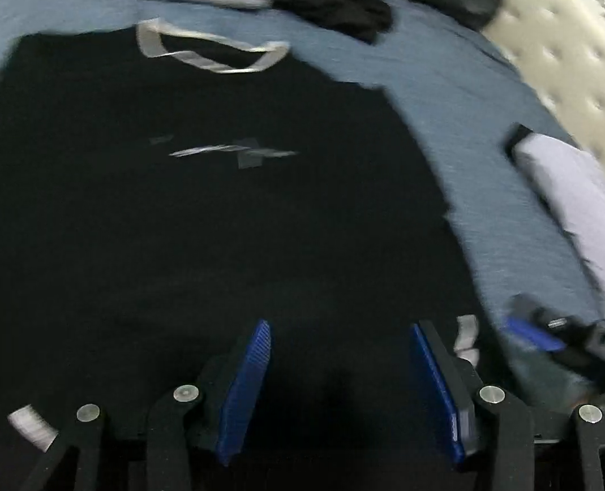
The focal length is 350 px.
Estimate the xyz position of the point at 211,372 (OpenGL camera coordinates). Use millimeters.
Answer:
(-26, -35, -90)

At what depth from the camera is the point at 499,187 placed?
0.440m

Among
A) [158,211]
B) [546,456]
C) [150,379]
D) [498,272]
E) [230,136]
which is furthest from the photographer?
[498,272]

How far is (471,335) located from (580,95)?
82.2 cm

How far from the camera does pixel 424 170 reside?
0.344 meters

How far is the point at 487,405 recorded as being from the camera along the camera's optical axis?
0.223 feet

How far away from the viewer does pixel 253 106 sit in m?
0.301

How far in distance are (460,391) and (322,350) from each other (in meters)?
0.149

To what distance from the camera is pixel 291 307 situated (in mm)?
223

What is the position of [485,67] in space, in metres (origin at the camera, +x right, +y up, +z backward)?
(0.460, 0.458, -0.715)

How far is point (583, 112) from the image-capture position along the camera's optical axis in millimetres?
633

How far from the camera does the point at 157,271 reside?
198mm

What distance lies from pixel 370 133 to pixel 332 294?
0.617 ft

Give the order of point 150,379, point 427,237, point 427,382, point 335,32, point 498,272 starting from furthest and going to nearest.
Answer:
point 335,32 > point 498,272 > point 427,237 > point 150,379 > point 427,382

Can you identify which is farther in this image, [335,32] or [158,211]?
[335,32]

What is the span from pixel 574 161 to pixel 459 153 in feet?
0.846

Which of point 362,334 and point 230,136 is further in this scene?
point 230,136

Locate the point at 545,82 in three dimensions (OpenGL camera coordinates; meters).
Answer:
(0.666, 0.455, -0.716)

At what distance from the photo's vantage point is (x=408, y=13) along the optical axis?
71.2 centimetres

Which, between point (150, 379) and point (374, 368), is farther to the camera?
point (374, 368)

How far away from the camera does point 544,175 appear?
0.450m

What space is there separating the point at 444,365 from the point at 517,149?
0.549 metres

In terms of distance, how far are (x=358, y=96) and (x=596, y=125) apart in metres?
0.730
